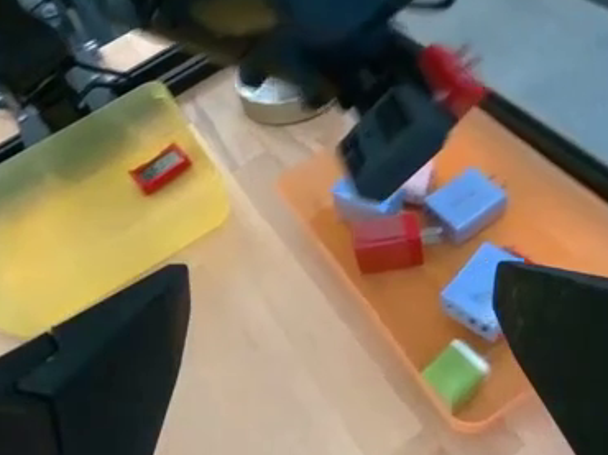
[request] is the claw on the left of the red block seen at (388, 245)?
[reply] Yes
[request] Which sideways direction should the gripper take to line up with the green block seen at (456, 372)?
[reply] Right
[request] If the robot picked up the orange tray seen at (423, 339) and carried it over to the red block seen at (388, 245), would it move up or down in the image?
[reply] Up
[request] which way do i move the gripper sideways to get away from the orange tray seen at (423, 339)?
[reply] Left
